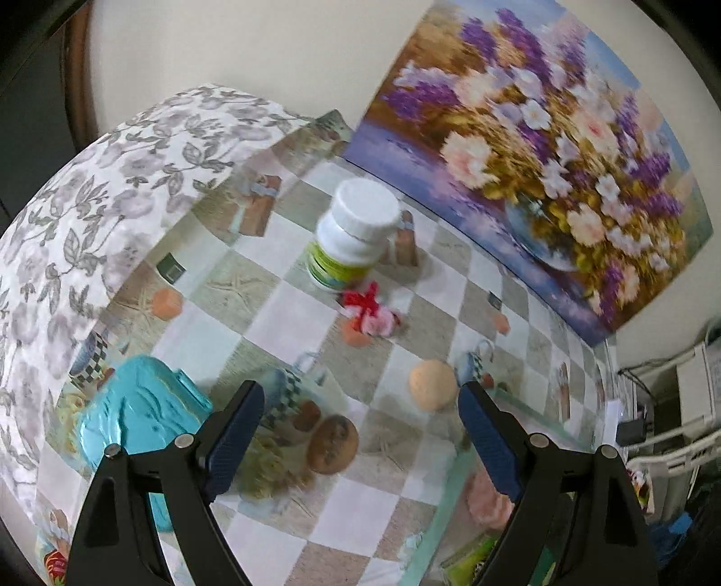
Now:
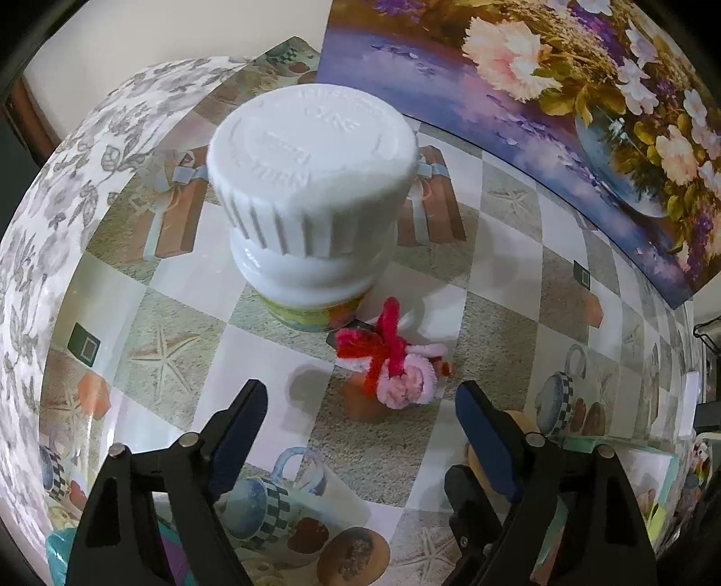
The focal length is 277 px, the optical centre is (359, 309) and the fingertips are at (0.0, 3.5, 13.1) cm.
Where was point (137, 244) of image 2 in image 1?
[225, 221]
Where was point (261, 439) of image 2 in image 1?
[290, 344]
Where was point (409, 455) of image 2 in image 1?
[374, 372]
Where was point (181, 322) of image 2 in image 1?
[252, 272]
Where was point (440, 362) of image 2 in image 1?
[397, 318]
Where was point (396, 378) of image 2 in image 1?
[373, 316]
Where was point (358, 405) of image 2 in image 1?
[349, 334]
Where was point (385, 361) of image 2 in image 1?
[368, 309]
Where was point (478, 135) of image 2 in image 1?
[438, 207]
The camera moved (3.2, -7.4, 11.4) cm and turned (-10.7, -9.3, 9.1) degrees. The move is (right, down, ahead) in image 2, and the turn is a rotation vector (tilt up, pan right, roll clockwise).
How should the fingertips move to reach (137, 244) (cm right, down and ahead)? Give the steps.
Same point in image 1: (225, 221)
Lens distortion: too large to triangulate
Depth by eye ≈ 13.2 cm
Right of the camera ≈ -14.3 cm
Down from the camera ≈ -4.2 cm
From the fingertips = (right, down, depth) - fingertips = (-14.3, -4.2, 13.2) - (0.0, 3.5, 13.1) = (-14.3, -7.7, 0.1) cm
Is that point where the fingertips would close? no
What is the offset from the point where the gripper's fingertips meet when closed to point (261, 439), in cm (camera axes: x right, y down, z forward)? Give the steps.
Same point in image 1: (290, 344)
Lens distortion: too large to triangulate
Depth by eye ≈ 12.3 cm
Right of the camera ≈ -5.0 cm
Down from the camera ≈ 6.6 cm
From the fingertips = (right, down, depth) - fingertips = (-5.0, 6.6, 12.3) - (0.0, 3.5, 13.1) = (-5.0, 3.1, -0.8) cm
Is that point where the fingertips would close? no
